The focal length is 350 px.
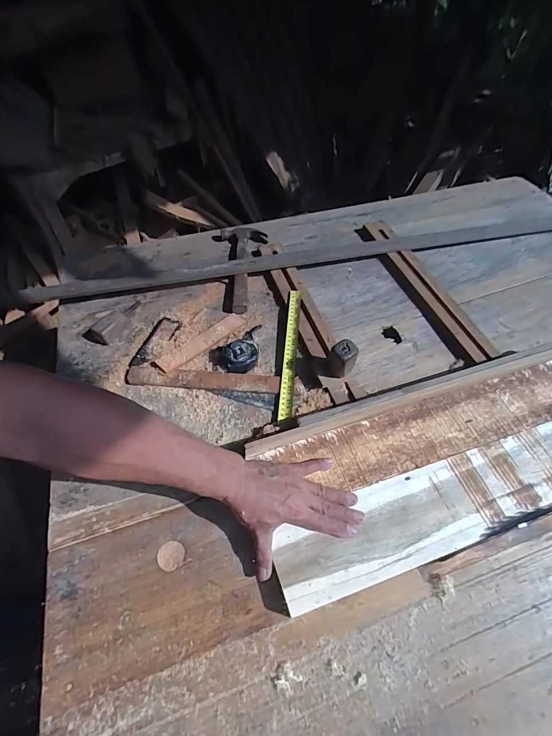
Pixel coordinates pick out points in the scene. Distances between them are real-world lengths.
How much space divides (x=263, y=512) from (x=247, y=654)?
6.33 inches

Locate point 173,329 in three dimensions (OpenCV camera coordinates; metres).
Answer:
(-0.198, -0.075, 0.676)

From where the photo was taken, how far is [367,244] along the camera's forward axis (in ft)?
2.645

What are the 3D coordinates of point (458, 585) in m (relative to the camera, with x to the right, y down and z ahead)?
(0.235, 0.280, 0.449)

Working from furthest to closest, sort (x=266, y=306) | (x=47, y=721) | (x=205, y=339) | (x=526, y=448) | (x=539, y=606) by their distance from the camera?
(x=266, y=306), (x=205, y=339), (x=526, y=448), (x=539, y=606), (x=47, y=721)

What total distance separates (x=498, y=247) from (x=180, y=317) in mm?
774

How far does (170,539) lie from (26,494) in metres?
0.892

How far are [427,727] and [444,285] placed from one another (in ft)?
2.367

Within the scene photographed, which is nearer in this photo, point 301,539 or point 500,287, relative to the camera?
point 301,539

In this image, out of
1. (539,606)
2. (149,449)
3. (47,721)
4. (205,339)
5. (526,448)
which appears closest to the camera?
(149,449)

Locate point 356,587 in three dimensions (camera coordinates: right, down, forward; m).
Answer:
(0.097, 0.264, 0.419)

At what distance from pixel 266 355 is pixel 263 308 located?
0.126 m

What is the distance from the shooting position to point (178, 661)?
1.314 feet

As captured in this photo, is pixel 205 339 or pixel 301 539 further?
pixel 205 339

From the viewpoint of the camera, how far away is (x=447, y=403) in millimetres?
567

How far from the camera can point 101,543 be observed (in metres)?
0.469

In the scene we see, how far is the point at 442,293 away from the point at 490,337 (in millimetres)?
133

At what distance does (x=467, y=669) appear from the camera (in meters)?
0.402

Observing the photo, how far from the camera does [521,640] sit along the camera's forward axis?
0.419 m

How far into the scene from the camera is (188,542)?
470mm

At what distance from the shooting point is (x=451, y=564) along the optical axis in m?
0.461

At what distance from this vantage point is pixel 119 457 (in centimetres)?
32.0
